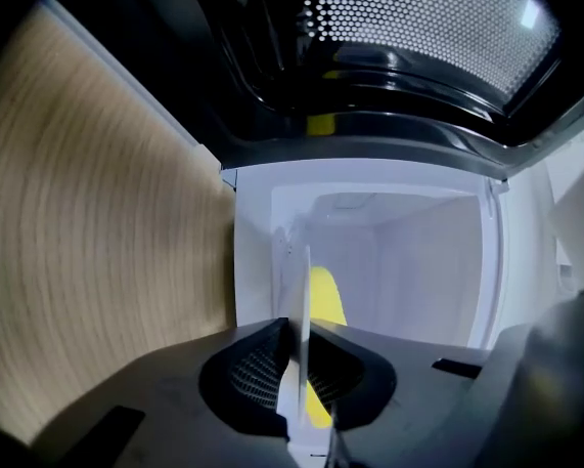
the point at (388,279) depth value (centimetres): 27.9
depth at the point at (365,291) (centimetres): 31.5
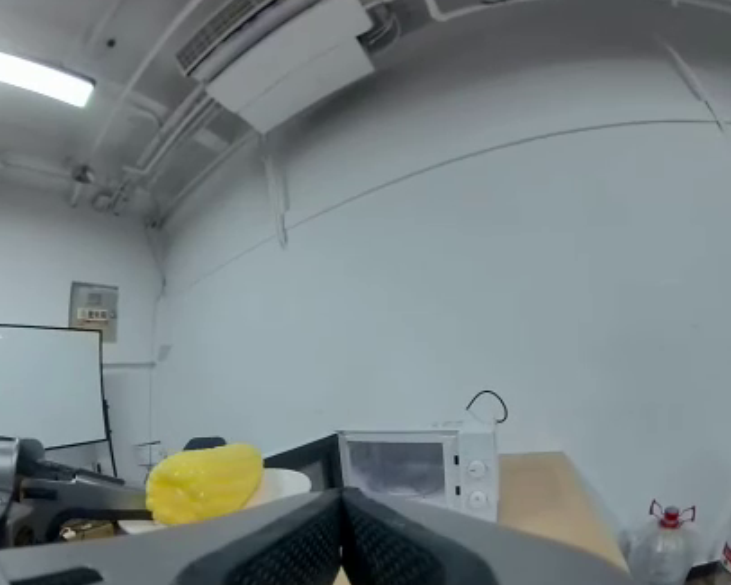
the corn at (204,481) depth value (centimetres): 15.0
depth at the microwave at (404,467) (centimetres): 57.5
